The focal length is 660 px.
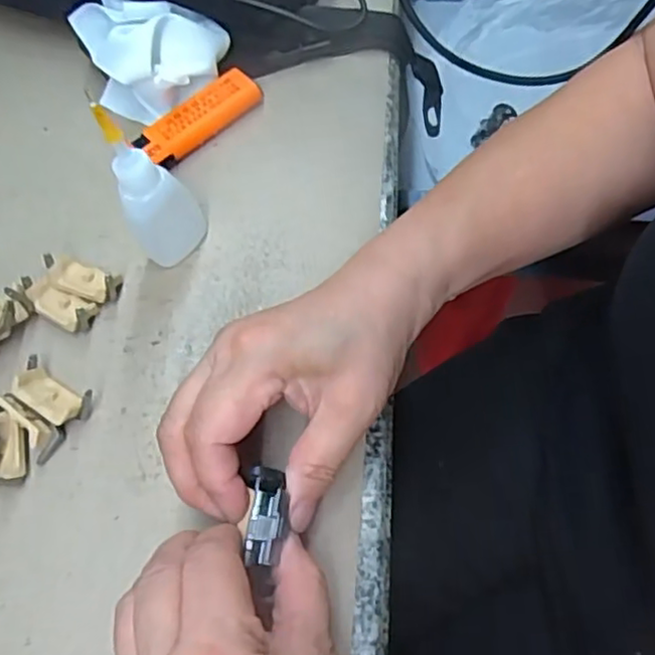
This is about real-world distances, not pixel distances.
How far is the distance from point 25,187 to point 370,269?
0.215m

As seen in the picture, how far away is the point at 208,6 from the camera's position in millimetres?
383

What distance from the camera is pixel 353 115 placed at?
392mm

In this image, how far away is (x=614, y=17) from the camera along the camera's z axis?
0.745 m

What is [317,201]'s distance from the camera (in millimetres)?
367

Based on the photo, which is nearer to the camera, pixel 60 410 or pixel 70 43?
pixel 60 410

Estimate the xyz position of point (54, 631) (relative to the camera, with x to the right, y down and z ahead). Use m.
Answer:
(-0.112, 0.127, 0.285)

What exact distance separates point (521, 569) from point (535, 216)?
0.672 ft

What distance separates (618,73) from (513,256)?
11.1 centimetres

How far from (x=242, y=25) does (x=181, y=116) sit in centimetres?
6.6

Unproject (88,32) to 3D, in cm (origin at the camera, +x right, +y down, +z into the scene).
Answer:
(-13.2, -16.5, 39.7)

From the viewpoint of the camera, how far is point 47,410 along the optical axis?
31.5 centimetres

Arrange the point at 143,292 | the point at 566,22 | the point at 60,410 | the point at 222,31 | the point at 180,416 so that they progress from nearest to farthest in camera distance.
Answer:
the point at 180,416
the point at 60,410
the point at 143,292
the point at 222,31
the point at 566,22

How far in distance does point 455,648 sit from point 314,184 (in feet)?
0.955

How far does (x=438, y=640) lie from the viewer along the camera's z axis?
1.315ft

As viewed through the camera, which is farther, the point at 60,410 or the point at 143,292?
the point at 143,292

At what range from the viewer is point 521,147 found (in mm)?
315

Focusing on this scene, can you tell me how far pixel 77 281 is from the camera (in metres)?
0.347

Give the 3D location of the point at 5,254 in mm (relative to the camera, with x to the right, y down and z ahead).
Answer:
(-166, -38, 370)

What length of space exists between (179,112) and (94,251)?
0.294 feet

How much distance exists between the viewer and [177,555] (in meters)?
0.232

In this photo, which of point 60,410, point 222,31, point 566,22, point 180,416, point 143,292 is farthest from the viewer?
point 566,22

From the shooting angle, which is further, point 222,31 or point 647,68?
point 222,31
